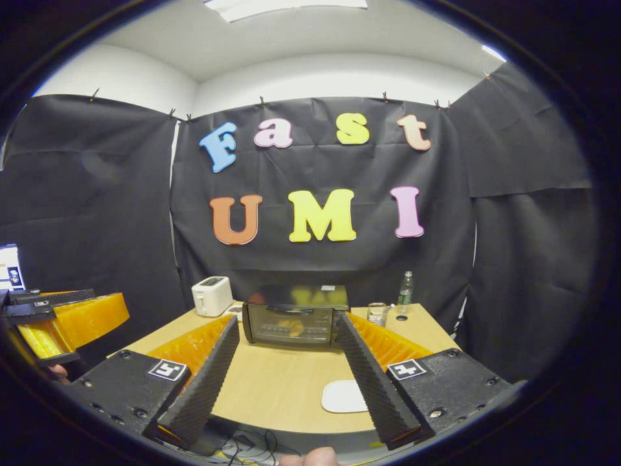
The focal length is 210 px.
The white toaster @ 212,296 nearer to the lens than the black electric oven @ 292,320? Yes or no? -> No
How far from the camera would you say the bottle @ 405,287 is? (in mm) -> Close to 826 millimetres.
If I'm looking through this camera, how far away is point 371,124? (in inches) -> The camera is 42.5 inches from point 371,124.
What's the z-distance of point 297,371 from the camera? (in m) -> Roughly 0.489 metres from the viewpoint.
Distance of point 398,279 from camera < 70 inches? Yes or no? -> Yes
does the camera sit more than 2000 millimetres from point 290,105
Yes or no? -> No
